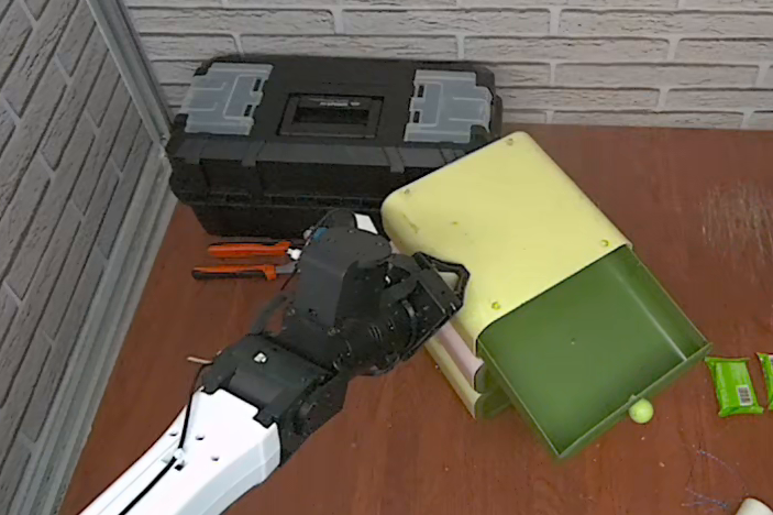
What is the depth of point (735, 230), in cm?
112.2
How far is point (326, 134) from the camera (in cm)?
98.8
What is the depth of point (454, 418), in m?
0.941
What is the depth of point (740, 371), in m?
0.968
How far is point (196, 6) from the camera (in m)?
1.100
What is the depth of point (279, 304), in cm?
62.6
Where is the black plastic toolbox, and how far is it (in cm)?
(256, 146), 97.2 cm
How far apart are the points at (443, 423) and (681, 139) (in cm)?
58.5
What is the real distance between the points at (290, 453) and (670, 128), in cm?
85.3
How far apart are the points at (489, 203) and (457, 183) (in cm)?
4.5
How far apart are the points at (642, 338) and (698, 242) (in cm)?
30.6
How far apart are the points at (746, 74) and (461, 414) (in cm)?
66.0
